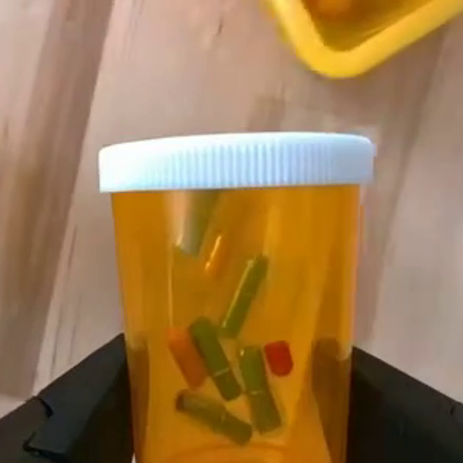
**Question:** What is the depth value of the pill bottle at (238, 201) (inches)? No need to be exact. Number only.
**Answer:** 3

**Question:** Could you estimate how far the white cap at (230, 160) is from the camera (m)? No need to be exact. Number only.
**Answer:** 0.07

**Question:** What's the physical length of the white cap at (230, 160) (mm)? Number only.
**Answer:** 43

